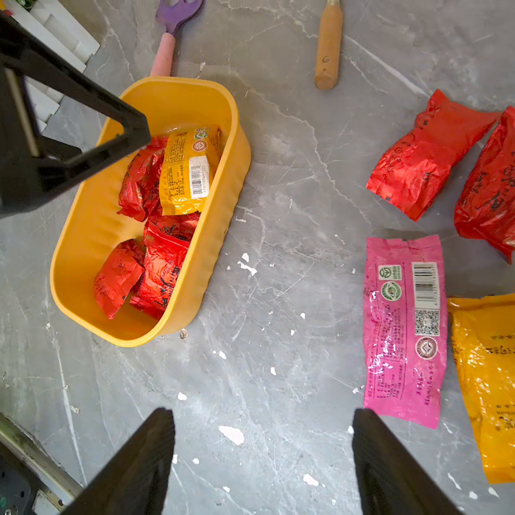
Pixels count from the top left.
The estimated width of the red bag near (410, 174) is four centimetres.
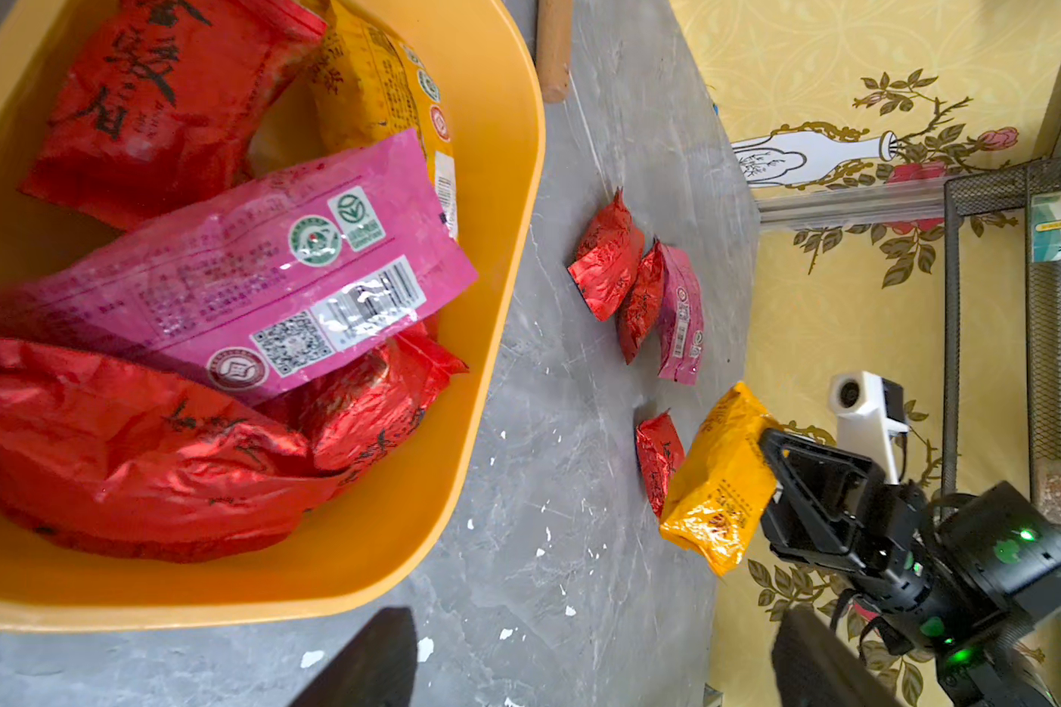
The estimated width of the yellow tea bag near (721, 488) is six centimetres.
